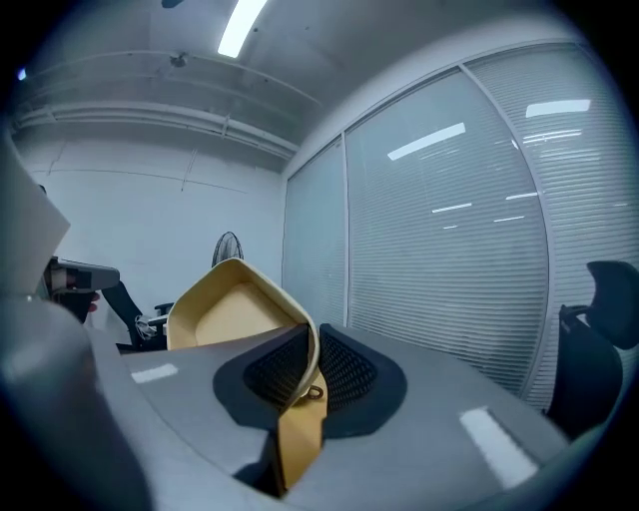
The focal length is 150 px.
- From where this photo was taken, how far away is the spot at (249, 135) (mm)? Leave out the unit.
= 1422
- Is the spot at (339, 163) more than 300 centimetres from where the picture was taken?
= No
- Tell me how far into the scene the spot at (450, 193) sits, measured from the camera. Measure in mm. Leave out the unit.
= 548
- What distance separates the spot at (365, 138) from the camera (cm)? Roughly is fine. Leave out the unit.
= 94
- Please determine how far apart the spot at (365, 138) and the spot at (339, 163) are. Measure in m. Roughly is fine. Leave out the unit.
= 0.29
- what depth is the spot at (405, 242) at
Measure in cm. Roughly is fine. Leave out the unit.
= 73
